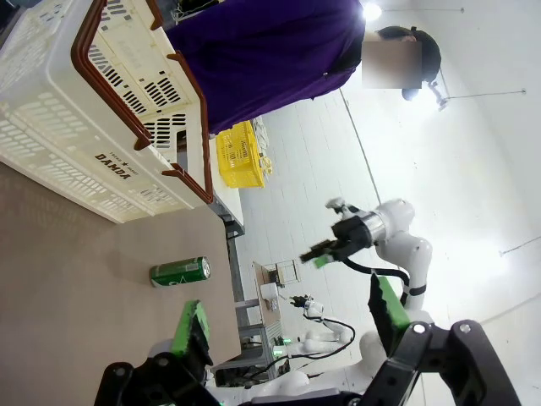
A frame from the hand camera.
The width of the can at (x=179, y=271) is 4.9 cm.
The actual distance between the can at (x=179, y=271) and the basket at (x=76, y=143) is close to 38.8 cm.
